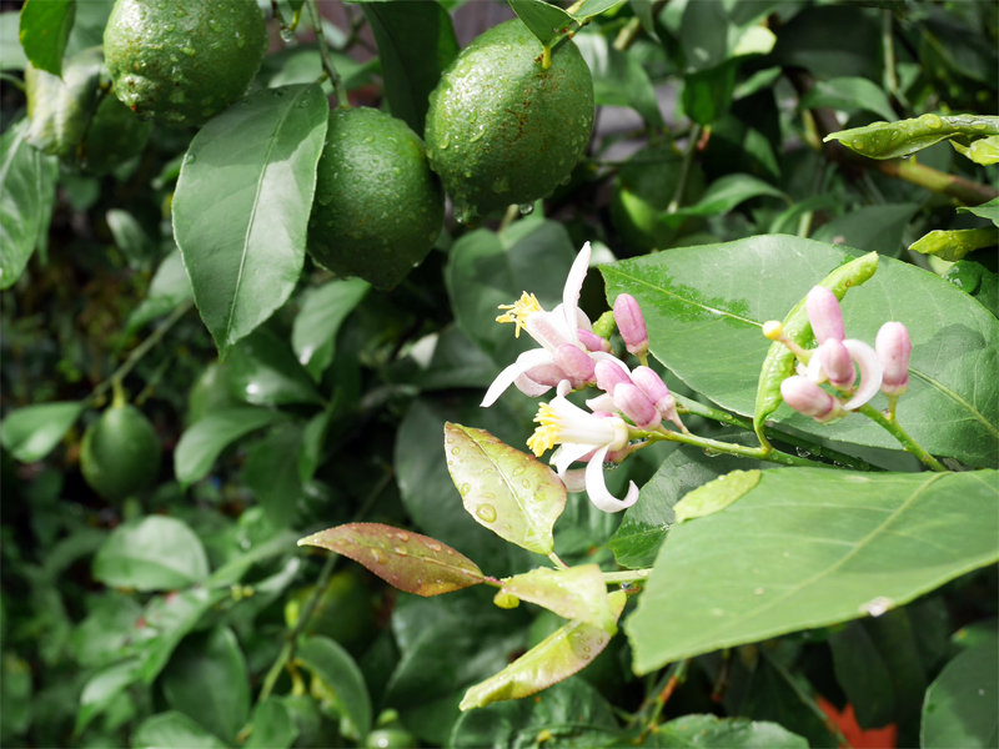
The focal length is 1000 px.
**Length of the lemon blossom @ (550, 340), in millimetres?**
Best guess, 49 mm.

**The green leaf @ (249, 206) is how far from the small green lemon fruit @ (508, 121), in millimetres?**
About 79 mm.

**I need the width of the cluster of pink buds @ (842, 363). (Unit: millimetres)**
About 32 mm, judging by the image.

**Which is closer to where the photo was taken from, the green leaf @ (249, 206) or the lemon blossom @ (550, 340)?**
The lemon blossom, it seems.

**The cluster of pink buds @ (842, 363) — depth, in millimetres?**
The depth is 207 mm.

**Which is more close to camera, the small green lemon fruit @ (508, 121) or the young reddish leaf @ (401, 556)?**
The young reddish leaf is nearer the lens.

